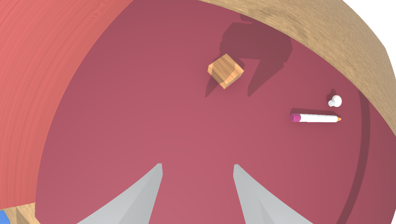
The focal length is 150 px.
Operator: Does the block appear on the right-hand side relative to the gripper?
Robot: Yes
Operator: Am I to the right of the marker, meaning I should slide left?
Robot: No
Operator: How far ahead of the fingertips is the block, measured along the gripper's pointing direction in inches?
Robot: 4.1 inches
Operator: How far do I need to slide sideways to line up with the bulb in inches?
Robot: Right by 10.3 inches
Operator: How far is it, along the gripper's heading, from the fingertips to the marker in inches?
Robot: 3.7 inches
